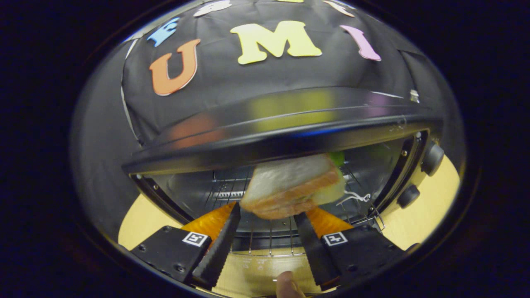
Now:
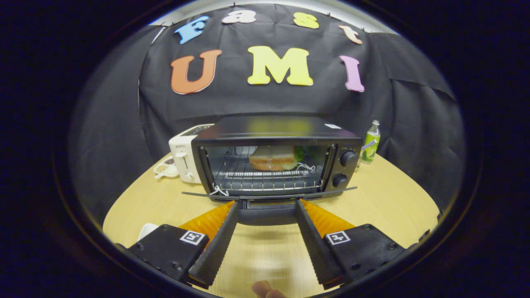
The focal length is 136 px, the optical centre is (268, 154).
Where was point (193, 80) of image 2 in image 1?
[175, 76]
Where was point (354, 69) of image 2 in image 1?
[361, 38]
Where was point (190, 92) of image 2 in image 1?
[175, 90]
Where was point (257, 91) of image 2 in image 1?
[253, 71]
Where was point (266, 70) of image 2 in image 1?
[259, 46]
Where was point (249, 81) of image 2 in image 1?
[240, 61]
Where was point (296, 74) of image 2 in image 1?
[298, 45]
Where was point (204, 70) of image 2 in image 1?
[185, 63]
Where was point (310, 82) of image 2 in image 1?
[318, 52]
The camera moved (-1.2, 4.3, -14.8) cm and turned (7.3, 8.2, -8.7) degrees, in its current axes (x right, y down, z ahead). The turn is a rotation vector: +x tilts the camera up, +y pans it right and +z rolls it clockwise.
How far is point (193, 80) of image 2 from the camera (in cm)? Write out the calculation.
In image 1: (175, 76)
Lens distortion: too large to triangulate
Depth by eye ~ 53.7 cm
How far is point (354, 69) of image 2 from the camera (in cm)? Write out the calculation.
In image 1: (361, 38)
Lens distortion: too large to triangulate
Depth by eye ~ 55.3 cm
